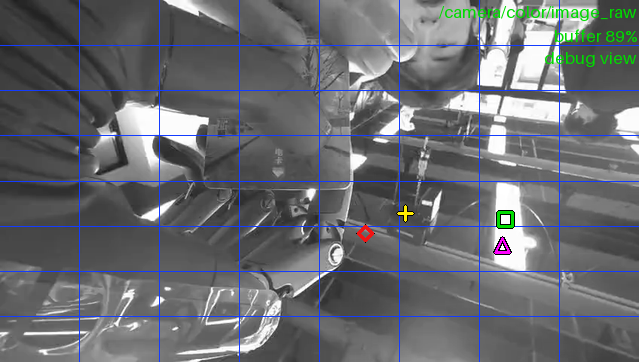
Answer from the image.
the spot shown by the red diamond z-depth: 7.8 ft
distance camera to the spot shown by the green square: 7.8 ft
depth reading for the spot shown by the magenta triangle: 7.1 ft
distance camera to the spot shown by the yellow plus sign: 6.3 ft
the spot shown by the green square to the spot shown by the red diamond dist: 3.4 ft
